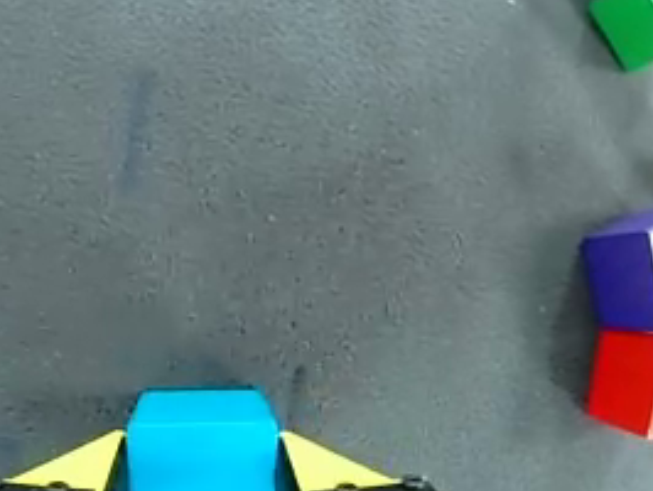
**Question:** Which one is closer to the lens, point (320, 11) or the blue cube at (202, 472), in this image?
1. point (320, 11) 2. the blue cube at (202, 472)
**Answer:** 2

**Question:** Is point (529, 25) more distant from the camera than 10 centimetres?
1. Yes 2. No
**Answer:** 1

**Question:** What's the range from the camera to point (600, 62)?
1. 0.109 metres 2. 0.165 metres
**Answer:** 2

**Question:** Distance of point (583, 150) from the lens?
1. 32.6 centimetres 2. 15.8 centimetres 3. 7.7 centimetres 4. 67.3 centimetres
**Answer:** 2

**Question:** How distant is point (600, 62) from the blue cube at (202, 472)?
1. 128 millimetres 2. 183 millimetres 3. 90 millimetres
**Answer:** 2

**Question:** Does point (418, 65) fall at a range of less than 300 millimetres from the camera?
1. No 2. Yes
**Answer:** 2

